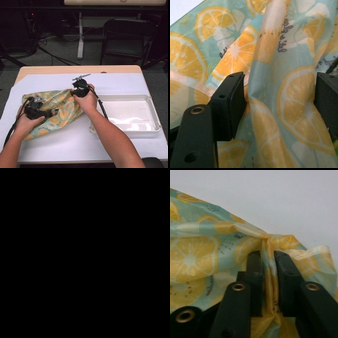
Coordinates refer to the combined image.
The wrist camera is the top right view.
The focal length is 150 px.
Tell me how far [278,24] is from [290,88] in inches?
1.48

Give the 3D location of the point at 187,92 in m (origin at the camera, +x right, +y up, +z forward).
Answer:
(-0.038, -0.005, 0.093)

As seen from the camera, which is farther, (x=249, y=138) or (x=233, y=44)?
(x=233, y=44)

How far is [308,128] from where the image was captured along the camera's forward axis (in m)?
0.087

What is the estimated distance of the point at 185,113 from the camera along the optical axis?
0.226ft

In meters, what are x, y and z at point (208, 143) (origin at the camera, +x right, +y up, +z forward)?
(-0.015, -0.020, 0.052)

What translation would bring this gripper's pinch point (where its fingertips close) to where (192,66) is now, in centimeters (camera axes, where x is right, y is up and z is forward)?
(-6.2, 0.9, 1.4)

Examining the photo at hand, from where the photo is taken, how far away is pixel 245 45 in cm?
10.9

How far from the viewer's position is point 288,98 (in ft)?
0.301

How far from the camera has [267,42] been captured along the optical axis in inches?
3.20

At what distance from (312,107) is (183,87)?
80 millimetres

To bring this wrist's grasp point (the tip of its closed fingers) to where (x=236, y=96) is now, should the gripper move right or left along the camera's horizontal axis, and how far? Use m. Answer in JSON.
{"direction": "left", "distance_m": 0.026}

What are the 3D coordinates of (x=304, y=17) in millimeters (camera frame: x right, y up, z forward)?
(36, 47, 105)

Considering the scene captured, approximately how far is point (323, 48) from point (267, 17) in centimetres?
4.7

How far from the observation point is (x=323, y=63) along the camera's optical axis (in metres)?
0.108

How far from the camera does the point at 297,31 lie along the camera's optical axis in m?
0.097

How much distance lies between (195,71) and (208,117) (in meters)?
0.060

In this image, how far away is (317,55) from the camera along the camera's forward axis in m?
0.101

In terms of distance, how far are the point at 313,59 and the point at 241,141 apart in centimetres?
6.7

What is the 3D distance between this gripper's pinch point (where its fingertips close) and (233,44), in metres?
0.039

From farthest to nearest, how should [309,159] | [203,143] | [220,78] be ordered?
1. [220,78]
2. [309,159]
3. [203,143]

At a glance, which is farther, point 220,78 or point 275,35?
point 220,78

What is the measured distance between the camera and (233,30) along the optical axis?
126 millimetres

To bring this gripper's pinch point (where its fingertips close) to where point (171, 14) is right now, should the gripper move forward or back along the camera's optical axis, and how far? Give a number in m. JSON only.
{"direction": "forward", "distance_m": 0.095}

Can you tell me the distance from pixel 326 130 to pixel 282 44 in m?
0.060

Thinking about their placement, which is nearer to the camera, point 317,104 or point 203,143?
point 203,143

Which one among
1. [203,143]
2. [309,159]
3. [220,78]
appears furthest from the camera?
[220,78]
